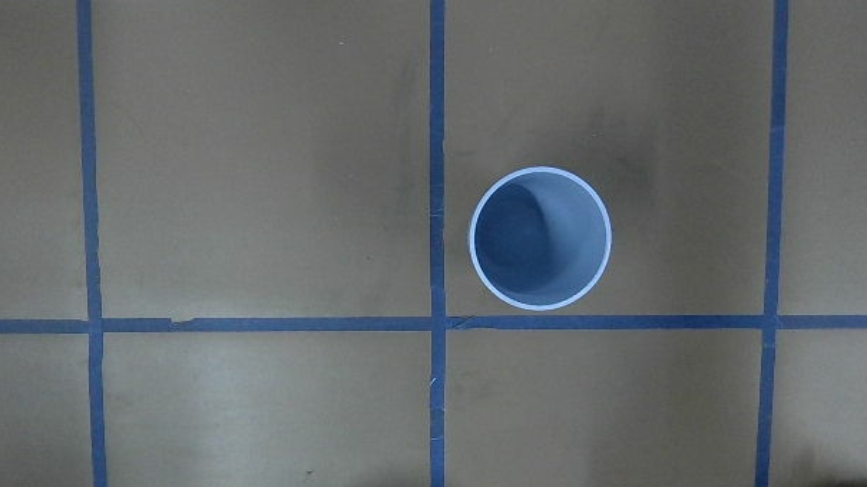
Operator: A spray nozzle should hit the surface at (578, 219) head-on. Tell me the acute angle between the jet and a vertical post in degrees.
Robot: about 85 deg
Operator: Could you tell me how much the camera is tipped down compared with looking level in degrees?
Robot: about 87 deg
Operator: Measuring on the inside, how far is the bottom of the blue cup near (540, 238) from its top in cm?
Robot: about 10.3 centimetres
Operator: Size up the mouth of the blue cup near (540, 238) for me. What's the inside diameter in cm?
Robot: about 7.2 centimetres
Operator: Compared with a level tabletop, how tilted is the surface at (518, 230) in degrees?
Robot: about 2 deg
